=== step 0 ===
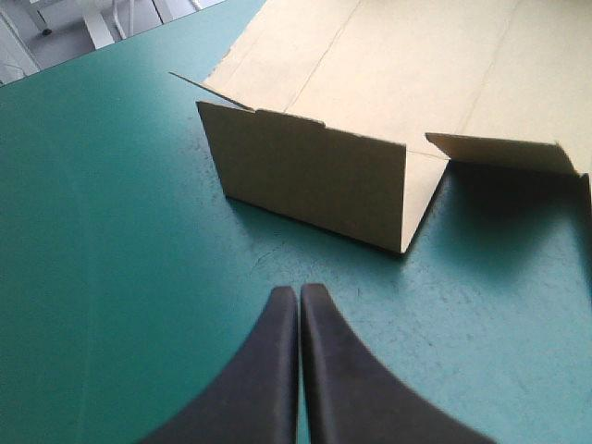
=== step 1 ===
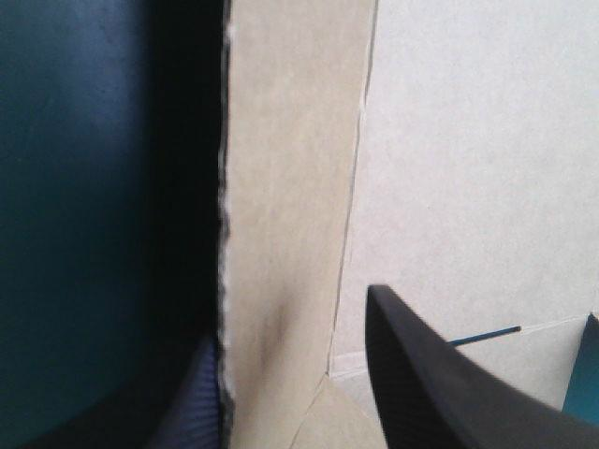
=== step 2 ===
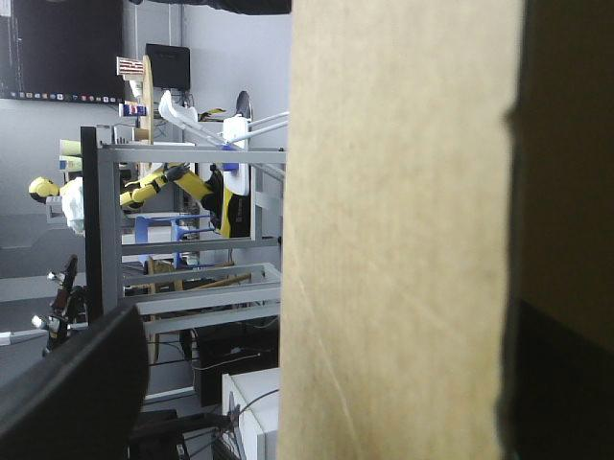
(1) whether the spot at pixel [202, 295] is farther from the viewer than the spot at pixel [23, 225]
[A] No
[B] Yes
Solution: [A]
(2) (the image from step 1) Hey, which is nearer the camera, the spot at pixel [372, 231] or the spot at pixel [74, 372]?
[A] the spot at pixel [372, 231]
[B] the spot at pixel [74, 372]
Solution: [B]
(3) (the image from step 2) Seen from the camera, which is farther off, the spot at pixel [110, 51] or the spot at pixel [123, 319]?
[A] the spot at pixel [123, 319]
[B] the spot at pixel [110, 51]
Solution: [B]
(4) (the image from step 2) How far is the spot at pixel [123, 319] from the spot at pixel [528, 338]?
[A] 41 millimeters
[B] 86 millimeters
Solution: [B]
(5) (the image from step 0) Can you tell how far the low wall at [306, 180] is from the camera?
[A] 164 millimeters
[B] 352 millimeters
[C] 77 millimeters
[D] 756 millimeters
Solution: [B]
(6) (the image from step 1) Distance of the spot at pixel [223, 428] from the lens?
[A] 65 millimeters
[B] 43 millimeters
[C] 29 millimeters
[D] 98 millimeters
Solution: [D]
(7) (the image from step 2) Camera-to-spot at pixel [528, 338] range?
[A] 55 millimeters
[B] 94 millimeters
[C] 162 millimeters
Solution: [B]
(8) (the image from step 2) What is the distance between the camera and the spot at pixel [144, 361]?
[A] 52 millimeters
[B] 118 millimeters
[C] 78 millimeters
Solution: [B]
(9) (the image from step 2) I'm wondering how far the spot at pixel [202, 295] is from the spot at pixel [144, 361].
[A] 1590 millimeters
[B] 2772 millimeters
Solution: [A]
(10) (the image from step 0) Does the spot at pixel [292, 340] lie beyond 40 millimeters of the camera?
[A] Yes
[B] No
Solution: [A]
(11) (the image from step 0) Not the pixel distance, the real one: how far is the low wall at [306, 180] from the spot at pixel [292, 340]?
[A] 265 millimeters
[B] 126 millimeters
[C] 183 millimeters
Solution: [A]
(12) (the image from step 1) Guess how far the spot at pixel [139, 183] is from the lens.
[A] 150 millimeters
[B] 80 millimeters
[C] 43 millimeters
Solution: [A]
